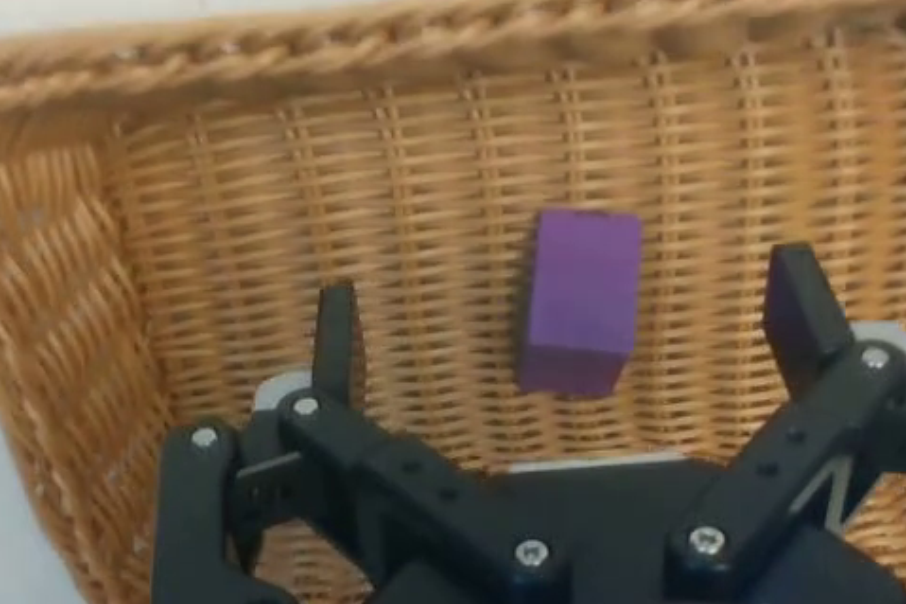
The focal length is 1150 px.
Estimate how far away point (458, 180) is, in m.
0.34
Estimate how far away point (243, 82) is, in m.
0.28
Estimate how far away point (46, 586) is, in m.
0.44
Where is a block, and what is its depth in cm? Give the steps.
Pixel: (579, 302)
Edges: (570, 393), (586, 211)
Size in the image = √((586 − 570)² + (393 − 211)²) = 183 px
Physical size ≈ 5.8 cm
Distance = focal length × physical size / size in the image = 1150 × 5.8 / 183 = 36.4 cm
